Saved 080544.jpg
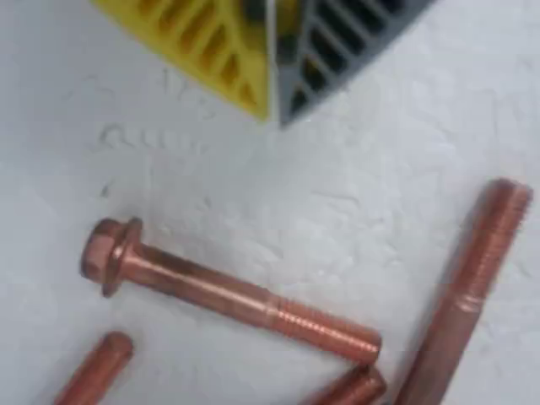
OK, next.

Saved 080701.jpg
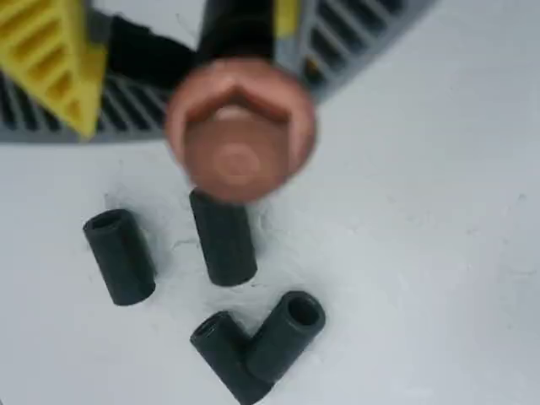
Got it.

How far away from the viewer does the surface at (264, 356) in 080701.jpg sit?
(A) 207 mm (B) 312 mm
(A) 207 mm
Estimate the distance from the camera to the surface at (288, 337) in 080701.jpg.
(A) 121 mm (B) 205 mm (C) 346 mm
(B) 205 mm
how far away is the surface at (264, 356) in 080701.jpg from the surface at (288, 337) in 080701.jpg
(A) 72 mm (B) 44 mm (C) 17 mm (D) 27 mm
(C) 17 mm
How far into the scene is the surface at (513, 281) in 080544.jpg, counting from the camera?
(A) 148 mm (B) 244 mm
(A) 148 mm
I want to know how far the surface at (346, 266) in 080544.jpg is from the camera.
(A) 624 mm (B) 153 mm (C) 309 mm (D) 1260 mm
(B) 153 mm
